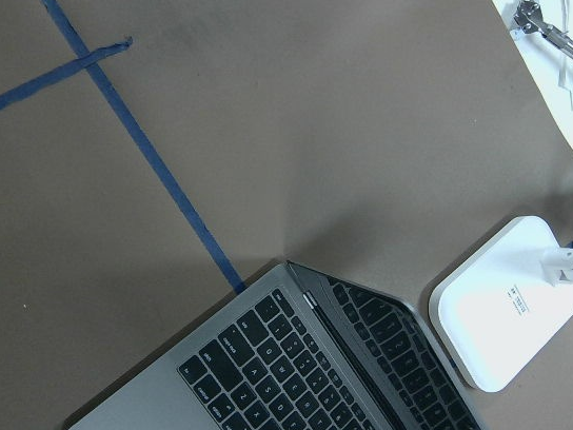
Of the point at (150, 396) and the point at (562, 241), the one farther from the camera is the point at (562, 241).
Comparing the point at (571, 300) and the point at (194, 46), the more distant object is the point at (571, 300).
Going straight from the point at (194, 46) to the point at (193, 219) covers 14.3 cm.
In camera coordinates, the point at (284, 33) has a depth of 43.9 cm.
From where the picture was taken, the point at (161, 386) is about 37.0 cm away.
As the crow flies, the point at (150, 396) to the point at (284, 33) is 32.4 cm.
